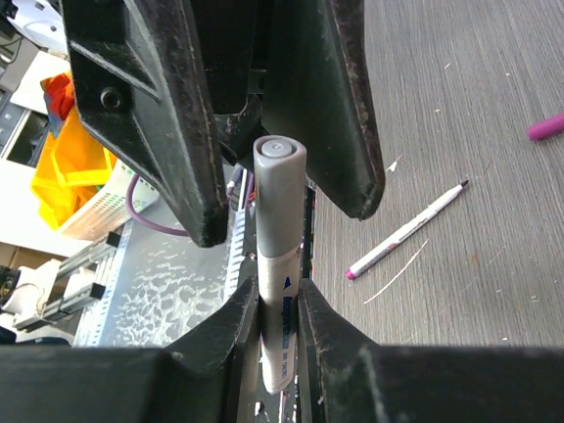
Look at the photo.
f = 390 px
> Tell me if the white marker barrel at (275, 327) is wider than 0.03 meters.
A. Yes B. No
B
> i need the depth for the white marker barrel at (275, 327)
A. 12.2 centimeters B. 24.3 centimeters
A
